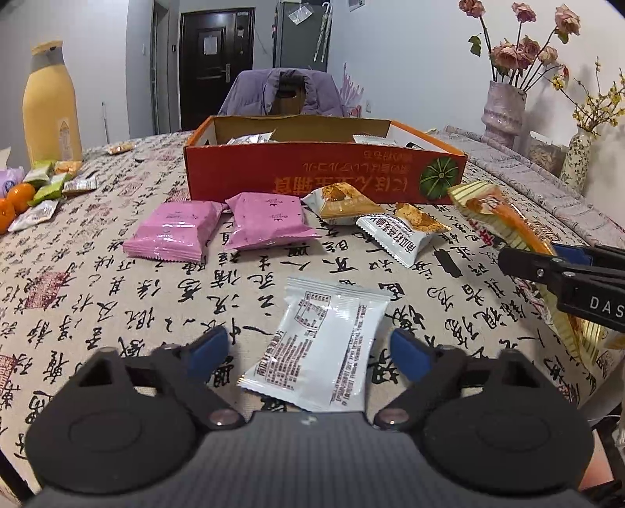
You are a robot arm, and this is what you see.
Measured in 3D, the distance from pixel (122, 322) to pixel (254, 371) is 0.100 m.
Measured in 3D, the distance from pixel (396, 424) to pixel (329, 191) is 0.230 m.
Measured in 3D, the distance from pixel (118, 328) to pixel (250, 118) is 0.401 m.
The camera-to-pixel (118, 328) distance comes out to 0.157 m.
